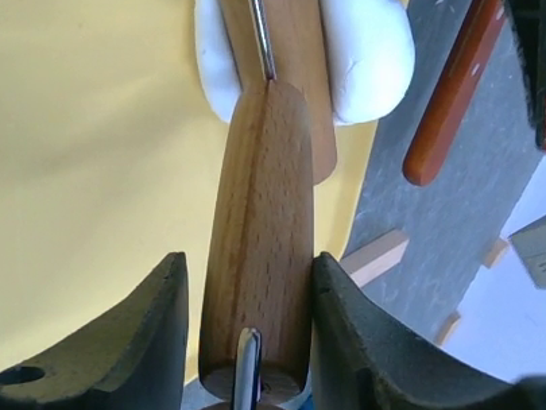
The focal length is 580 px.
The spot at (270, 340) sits 4.5 in from the camera.
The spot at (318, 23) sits 7.2 in from the camera.
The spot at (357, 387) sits 3.0 in from the camera.
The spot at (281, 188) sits 5.6 in from the camera.
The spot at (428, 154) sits 12.8 in from the camera.
